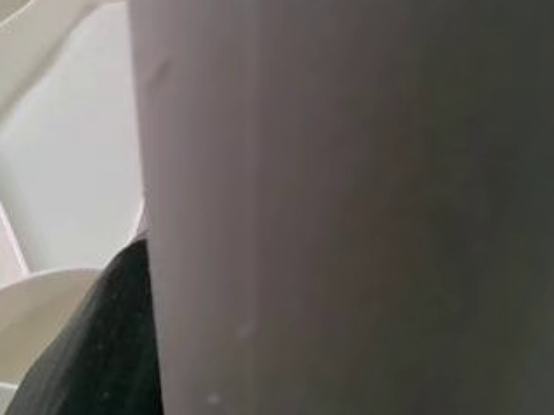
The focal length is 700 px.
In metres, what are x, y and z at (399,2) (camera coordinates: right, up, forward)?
(0.008, 0.013, 0.044)

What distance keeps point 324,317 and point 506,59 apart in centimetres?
2.4

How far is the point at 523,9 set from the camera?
0.044m

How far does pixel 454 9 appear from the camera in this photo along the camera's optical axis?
4.4 centimetres

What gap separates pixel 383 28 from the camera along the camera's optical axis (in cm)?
4.5

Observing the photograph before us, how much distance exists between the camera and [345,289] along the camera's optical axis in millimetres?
55

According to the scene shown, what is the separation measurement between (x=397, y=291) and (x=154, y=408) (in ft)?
0.076

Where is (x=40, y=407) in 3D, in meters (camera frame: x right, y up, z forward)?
(-0.020, -0.017, 0.060)

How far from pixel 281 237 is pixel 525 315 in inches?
0.78

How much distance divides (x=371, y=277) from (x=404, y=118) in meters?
0.013

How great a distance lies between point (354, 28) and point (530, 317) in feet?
0.087

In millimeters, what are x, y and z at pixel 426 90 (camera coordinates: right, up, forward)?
(10, 8, 46)

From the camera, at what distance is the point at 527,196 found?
50mm

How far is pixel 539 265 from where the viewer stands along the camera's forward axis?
0.052 m

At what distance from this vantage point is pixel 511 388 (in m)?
0.057

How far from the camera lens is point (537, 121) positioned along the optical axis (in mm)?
47

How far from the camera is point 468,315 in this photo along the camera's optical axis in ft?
0.178
